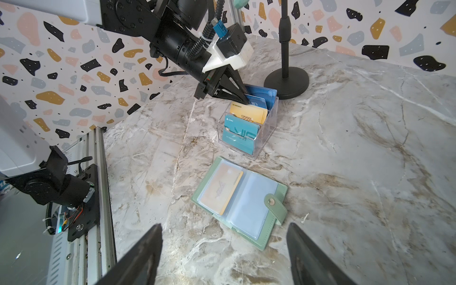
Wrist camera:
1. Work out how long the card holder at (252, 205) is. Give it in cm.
Around 16.5 cm, longest side.
